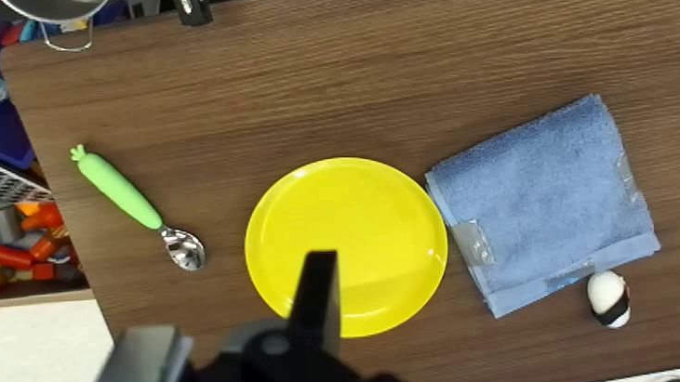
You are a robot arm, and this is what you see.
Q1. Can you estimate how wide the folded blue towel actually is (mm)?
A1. Maybe 169 millimeters.

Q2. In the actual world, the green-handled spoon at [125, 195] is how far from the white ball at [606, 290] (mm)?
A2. Just about 449 millimeters.

